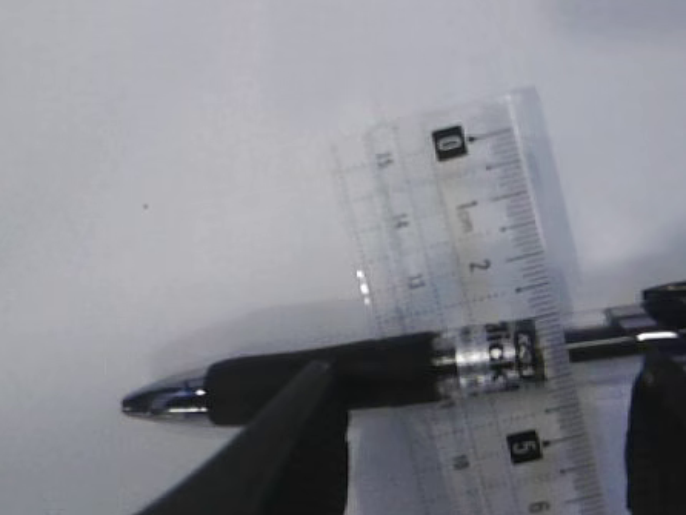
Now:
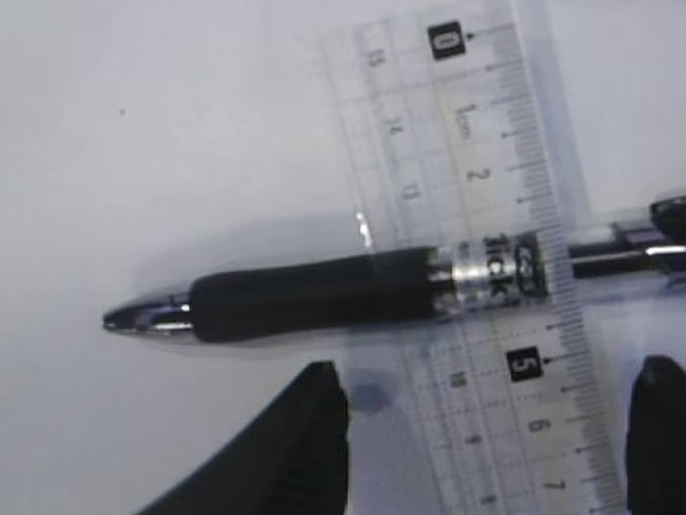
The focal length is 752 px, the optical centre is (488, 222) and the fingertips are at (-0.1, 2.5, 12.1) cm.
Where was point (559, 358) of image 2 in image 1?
[557, 441]
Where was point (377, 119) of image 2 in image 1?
[385, 214]
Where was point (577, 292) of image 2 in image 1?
[574, 376]
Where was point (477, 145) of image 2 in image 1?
[478, 238]
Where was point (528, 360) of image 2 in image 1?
[528, 443]
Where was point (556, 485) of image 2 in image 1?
out of view
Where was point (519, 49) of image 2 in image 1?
[516, 150]
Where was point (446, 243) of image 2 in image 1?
[449, 329]
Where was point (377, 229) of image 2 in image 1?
[384, 317]
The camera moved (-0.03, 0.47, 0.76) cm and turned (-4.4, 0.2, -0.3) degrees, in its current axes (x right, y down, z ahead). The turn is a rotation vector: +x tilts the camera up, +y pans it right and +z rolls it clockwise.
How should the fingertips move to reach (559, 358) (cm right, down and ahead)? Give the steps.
Match in image 1: (557, 441)
Lens distortion: small, but there's too little parallax to triangulate reliably
Depth ≈ 11.6 cm
Right of the camera = (x − centre x) × depth ÷ focal length = (559 − 488) × 11.6 ÷ 752 = 1.1 cm
Down from the camera = (y − centre y) × depth ÷ focal length = (358 − 222) × 11.6 ÷ 752 = 2.1 cm
From the fingertips = (right, down, depth) − fingertips = (1.1, 2.1, 11.6) − (-0.1, 2.5, 12.1) = (1.2, -0.4, -0.5) cm
If I closed now, would that point be between the fingertips? yes
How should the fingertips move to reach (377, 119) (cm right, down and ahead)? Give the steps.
Match in image 1: (385, 214)
Lens distortion: small
Corrected for the turn = (385, 214) rotated by (4.4, -0.2, 0.3) degrees = (382, 156)
Parallax in y = 156 − 119 = 37 px
Pixels from centre = 156 − 222 = -66 px
Depth = (focal length × move down − pixels from centre × move ahead) ÷ parallax = (752 × 0.47 − (-66) × 0.76) ÷ 37 = (353.44 − (-50.16)) ÷ 37 = 403.6 ÷ 37 = 10.9 cm
Right of the camera = (x − centre x) × depth ÷ focal length = (377 − 488) × 10.9 ÷ 752 = -1.6 cm
Down from the camera = (y − centre y) × depth ÷ focal length = (119 − 222) × 10.9 ÷ 752 = -1.5 cm
From the fingertips = (right, down, depth) − fingertips = (-1.6, -1.5, 10.9) − (-0.1, 2.5, 12.1) = (-1.5, -4.0, -1.2) cm
If I closed now, would that point be between the fingertips? no
